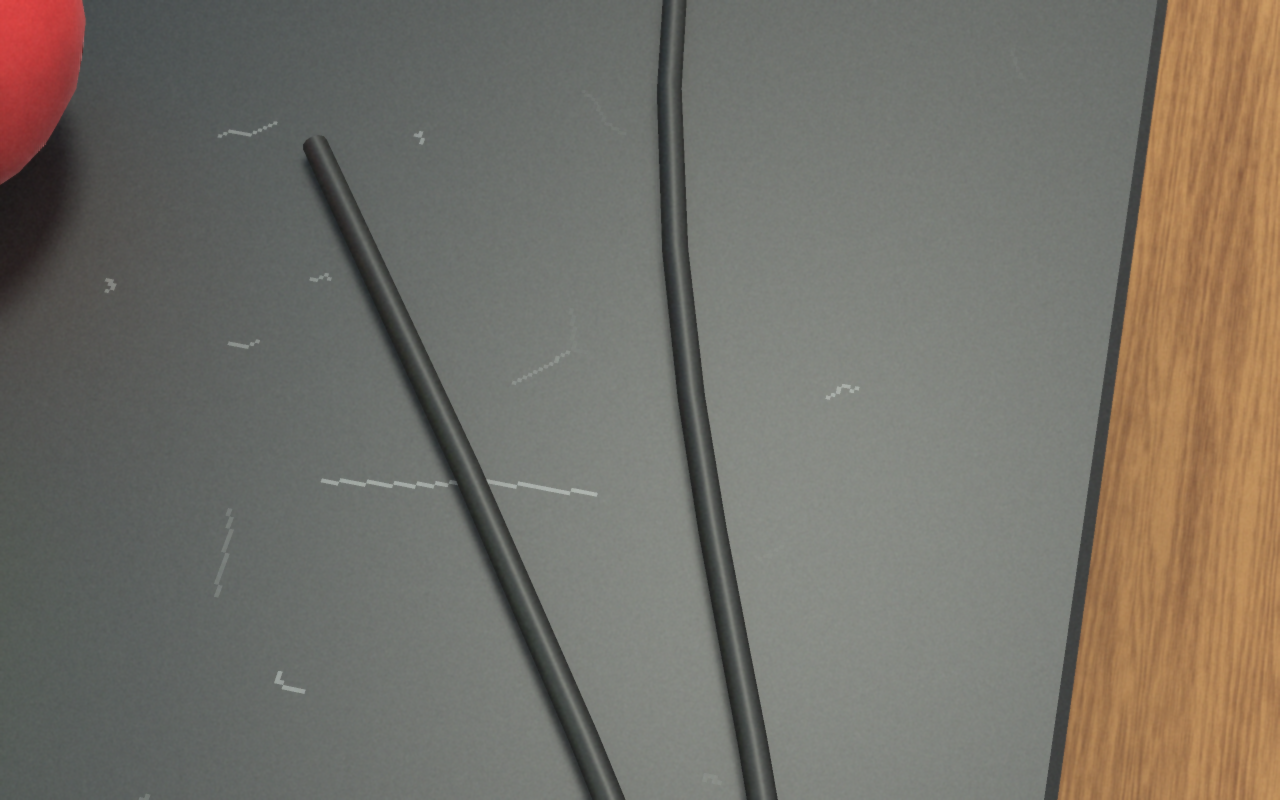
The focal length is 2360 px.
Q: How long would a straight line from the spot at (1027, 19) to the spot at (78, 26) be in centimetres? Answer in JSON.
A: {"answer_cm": 15.6}
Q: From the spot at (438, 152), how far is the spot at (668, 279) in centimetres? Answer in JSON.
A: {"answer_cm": 4.6}
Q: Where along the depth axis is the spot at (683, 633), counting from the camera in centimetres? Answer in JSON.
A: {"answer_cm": 33.4}
